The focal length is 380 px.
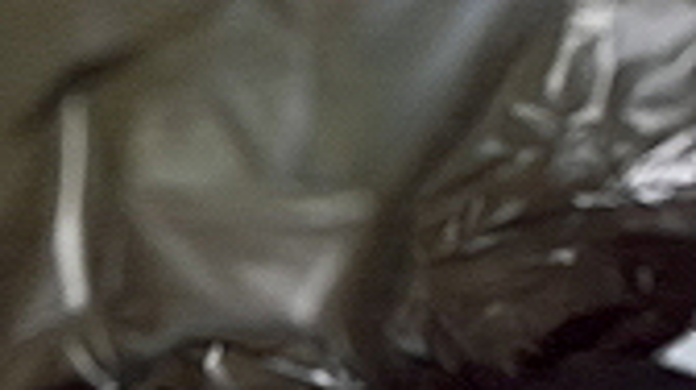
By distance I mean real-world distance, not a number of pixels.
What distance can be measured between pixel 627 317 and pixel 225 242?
0.462 ft

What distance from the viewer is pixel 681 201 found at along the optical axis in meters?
0.140

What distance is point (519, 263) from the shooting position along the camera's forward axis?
0.140m

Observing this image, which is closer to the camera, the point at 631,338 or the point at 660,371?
the point at 660,371

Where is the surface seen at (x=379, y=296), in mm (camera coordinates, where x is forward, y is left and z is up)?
(131, -11, -35)

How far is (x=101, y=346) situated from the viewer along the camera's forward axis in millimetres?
113

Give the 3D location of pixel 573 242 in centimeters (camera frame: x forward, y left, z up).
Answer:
(14.3, -8.6, -1.8)

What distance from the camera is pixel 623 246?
141 millimetres

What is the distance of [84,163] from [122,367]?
0.062m

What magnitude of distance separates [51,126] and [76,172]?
14 millimetres

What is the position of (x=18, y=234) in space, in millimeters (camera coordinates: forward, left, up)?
(106, 93, -11)

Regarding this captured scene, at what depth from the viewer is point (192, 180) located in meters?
0.117

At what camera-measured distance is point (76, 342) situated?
0.362ft

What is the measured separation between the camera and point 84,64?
10.9cm

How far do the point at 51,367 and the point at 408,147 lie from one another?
0.416 ft

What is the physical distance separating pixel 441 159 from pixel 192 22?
92 millimetres

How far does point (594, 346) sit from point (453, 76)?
0.103 m

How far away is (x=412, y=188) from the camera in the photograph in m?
0.131

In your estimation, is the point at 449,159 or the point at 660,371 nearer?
the point at 660,371

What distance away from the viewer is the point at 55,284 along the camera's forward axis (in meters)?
0.108
